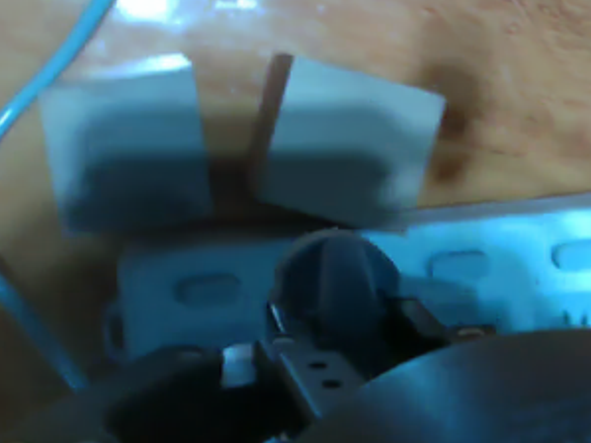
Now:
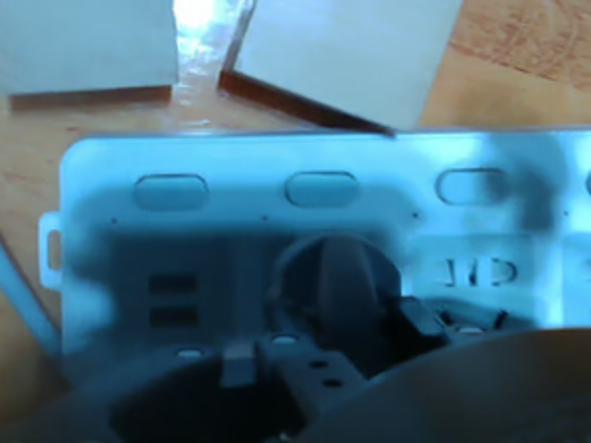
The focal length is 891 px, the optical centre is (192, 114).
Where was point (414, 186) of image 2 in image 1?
[409, 271]
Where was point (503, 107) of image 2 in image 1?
[481, 185]
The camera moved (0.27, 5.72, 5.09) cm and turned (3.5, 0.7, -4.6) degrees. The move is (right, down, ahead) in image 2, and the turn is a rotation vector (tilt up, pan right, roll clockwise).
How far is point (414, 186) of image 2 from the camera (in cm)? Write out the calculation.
Match in image 1: (409, 271)
Lens distortion: small
Without the rotation = (409, 271) rotated by (-3.5, -0.7, 4.6) degrees = (385, 344)
Disparity in y = 344 - 186 = 158 px
Pixels from centre = 344 - 114 = 230 px
Depth = (focal length * move down - pixels from centre * move ahead) / disparity = (891 * 5.72 - 230 * 5.09) / 158 = (5096.52 - 1170.7) / 158 = 3925.82 / 158 = 24.8 cm
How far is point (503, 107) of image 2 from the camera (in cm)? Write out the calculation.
Match in image 1: (481, 185)
Lens distortion: small
Without the rotation = (481, 185) rotated by (-3.5, -0.7, 4.6) degrees = (462, 262)
Disparity in y = 262 - 107 = 155 px
Pixels from centre = 262 - 114 = 148 px
Depth = (focal length * move down - pixels from centre * move ahead) / disparity = (891 * 5.72 - 148 * 5.09) / 155 = (5096.52 - 753.32) / 155 = 4343.2 / 155 = 28.0 cm
